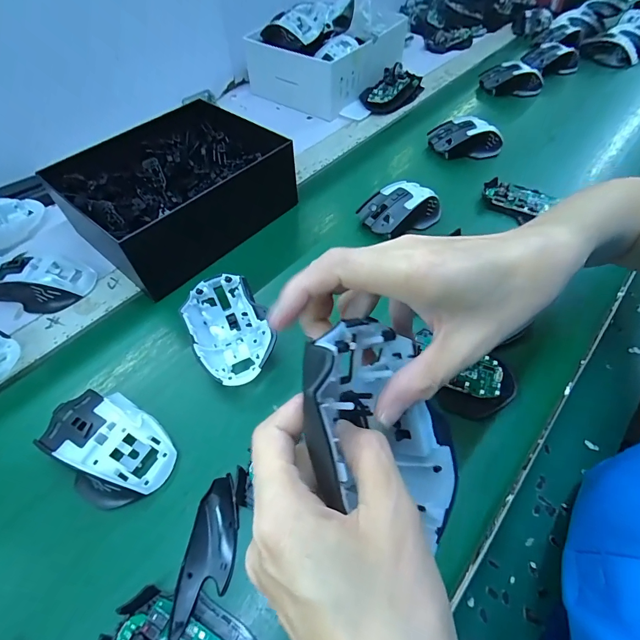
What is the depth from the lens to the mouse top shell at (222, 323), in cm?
35.7
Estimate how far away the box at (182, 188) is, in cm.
45.1
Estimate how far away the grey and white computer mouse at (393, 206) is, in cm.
46.5
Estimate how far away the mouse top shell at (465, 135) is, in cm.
55.5
